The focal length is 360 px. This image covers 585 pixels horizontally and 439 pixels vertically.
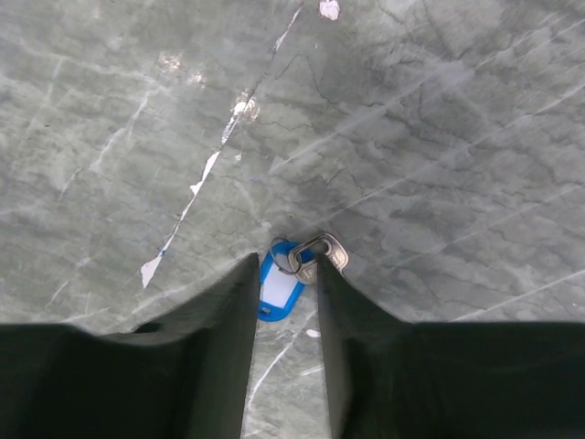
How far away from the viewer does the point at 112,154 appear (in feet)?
0.489

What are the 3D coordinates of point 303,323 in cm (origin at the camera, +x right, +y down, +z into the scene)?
(0.2, 5.3, 18.0)

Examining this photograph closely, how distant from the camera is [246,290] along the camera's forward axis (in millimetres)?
109

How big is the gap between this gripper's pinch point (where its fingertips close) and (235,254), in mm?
29

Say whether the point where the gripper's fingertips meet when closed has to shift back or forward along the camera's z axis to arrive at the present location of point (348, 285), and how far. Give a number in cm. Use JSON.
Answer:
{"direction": "back", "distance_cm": 4.3}

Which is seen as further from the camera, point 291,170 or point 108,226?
point 108,226

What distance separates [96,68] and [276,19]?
0.071 metres

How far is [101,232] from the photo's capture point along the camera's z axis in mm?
170

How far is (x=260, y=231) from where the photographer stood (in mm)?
158

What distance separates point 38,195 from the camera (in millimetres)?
164

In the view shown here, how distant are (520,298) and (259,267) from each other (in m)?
0.115

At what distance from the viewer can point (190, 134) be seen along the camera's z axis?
141mm

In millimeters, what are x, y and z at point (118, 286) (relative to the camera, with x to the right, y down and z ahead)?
(-94, 36, 185)

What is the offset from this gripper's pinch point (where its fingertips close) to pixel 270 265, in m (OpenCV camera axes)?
(-0.008, 0.003, 0.015)

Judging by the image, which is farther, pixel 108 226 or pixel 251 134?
pixel 108 226

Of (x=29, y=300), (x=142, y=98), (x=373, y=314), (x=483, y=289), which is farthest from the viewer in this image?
(x=29, y=300)

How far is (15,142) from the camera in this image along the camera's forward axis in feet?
0.501

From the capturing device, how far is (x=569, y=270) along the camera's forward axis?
14.7cm

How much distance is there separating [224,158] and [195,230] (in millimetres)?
38

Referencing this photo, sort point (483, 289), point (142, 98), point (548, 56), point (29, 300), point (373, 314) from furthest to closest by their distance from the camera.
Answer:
1. point (29, 300)
2. point (483, 289)
3. point (142, 98)
4. point (548, 56)
5. point (373, 314)

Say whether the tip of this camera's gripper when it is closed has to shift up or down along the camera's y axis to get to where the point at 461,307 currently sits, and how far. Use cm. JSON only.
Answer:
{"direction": "down", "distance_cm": 2.3}

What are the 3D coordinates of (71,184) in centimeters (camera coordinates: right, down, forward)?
(-10.2, -1.5, 15.9)

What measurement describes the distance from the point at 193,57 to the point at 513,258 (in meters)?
0.148

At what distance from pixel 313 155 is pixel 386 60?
1.62 inches

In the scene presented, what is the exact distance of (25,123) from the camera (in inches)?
5.82

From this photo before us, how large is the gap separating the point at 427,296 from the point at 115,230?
0.484ft

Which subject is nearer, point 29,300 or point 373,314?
point 373,314
